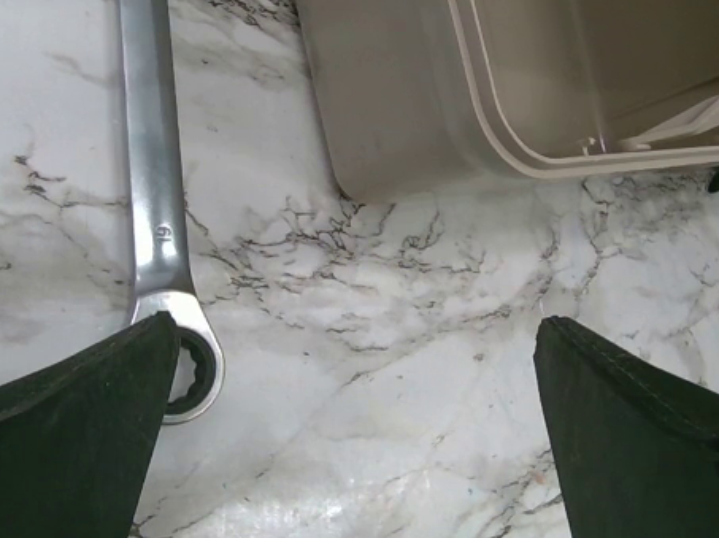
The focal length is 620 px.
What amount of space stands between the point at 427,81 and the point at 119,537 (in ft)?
0.47

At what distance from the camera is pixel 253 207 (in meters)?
0.24

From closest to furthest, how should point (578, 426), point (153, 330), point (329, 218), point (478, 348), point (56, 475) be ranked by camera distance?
point (56, 475), point (578, 426), point (153, 330), point (329, 218), point (478, 348)

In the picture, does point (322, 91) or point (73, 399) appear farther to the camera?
point (322, 91)

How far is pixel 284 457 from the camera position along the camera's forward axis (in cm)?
23.5

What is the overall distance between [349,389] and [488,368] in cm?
7.5

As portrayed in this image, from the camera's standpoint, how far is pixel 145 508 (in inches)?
8.20

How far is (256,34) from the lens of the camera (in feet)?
0.83

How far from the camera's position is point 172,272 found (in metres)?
0.22

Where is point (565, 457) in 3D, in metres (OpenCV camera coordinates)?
(0.041, 0.038, 0.124)

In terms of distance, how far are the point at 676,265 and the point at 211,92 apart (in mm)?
303

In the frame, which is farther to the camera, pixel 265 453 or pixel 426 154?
pixel 265 453

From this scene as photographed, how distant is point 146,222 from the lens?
215 mm

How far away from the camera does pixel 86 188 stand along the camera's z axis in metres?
0.21

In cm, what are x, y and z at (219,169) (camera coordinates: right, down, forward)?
(-5.3, -3.8, 23.7)

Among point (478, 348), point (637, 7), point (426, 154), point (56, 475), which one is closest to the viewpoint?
point (56, 475)

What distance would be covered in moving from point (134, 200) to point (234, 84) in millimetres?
64

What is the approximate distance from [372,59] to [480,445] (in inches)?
6.93

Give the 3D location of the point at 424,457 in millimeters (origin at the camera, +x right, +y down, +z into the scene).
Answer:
(28, 81, 267)

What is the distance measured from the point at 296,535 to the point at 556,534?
141mm

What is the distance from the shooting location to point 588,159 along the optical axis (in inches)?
6.90

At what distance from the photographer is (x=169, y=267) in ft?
0.71

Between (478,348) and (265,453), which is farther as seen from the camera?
(478,348)
